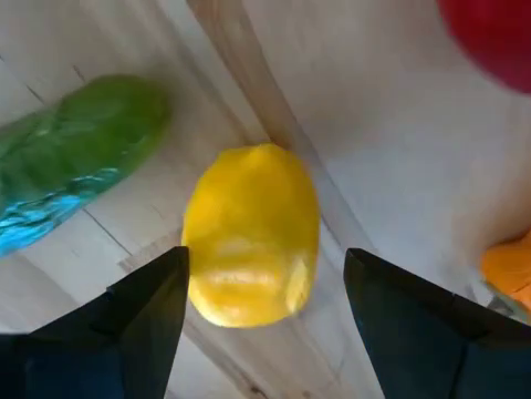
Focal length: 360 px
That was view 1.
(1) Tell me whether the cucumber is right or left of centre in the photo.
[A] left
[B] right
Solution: A
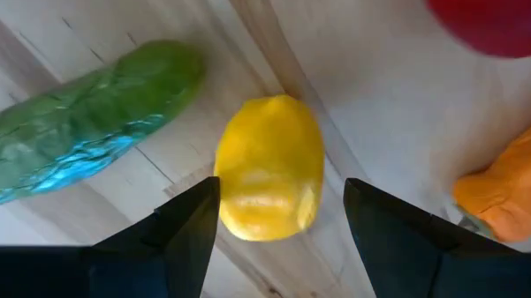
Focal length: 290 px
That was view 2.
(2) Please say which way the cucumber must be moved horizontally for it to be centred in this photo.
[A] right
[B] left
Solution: A
